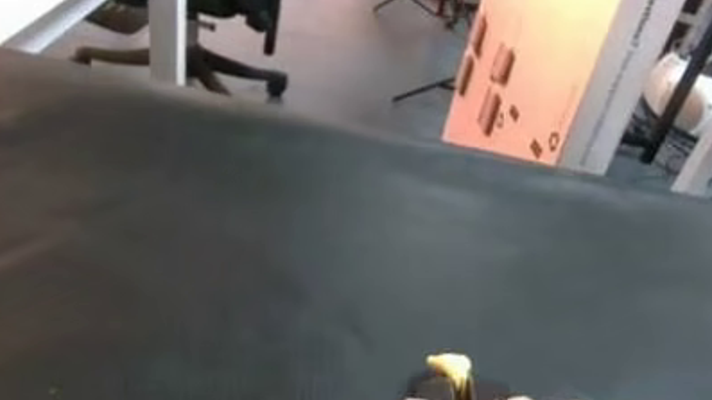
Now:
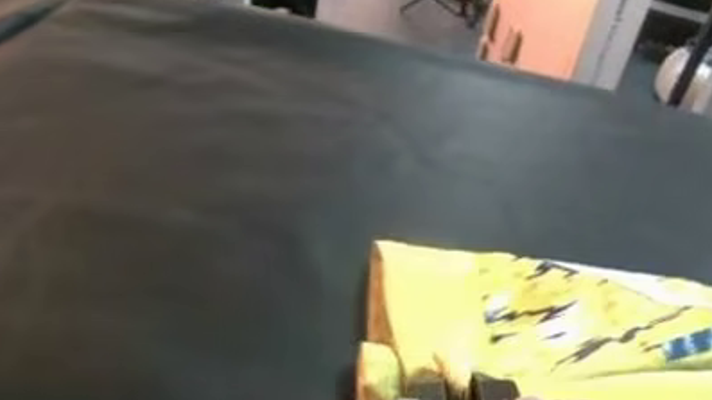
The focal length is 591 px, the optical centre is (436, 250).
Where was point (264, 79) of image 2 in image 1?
[131, 251]
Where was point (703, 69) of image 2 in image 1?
[704, 81]
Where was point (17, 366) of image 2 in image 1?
out of view
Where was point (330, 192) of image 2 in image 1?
out of view
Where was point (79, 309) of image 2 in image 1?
out of view
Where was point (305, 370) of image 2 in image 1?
out of view
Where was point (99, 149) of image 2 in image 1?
out of view
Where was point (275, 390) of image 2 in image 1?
out of view
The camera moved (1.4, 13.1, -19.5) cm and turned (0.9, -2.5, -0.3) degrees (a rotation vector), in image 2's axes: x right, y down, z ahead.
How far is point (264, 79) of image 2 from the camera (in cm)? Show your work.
In image 1: (131, 251)
Lens distortion: small
With the camera's turn undone = (131, 251) rotated by (-0.9, 2.5, 0.3) degrees = (163, 259)
Parallax in y = 259 - 79 = 180 px
Pixels from centre = 259 - 250 = 9 px
Depth = (focal length * move down - pixels from centre * move ahead) / parallax = (591 * 13.1 - 9 * (-19.5)) / 180 = (7742.1 - (-175.5)) / 180 = 7917.6 / 180 = 44.0 cm
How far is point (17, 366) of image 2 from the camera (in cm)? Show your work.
In image 1: out of view, so can't triangulate
Estimated depth ≈ 21.6 cm
